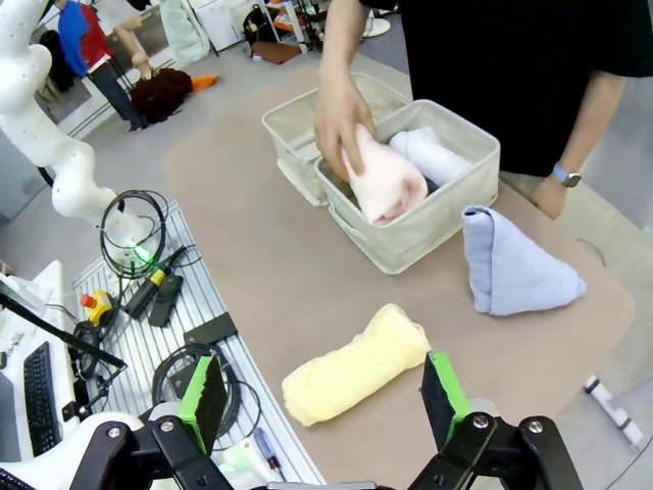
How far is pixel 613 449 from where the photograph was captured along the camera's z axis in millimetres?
1000

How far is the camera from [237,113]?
42.79 inches

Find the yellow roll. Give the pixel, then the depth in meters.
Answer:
(357, 361), 0.505 meters

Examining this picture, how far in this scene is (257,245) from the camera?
767 millimetres

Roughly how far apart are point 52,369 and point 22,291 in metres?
0.258

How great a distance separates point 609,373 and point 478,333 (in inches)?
45.94

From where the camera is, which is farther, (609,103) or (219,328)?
(219,328)

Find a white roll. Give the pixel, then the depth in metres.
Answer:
(434, 155), 0.678 metres

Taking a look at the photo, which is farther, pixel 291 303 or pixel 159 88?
pixel 159 88

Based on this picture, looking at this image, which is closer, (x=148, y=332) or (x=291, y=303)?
(x=291, y=303)

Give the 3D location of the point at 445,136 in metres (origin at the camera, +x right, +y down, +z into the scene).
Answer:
(0.239, -0.235, 0.695)

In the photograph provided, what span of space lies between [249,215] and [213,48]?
3741 millimetres

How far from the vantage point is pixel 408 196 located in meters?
0.600

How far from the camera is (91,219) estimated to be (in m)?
0.843

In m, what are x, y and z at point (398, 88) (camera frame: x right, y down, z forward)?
(0.501, -1.151, 2.388)

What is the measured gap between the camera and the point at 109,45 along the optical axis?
2541 mm

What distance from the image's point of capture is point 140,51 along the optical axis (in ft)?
8.903

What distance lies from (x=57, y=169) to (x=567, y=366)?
1141mm

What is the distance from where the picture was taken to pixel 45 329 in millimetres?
559
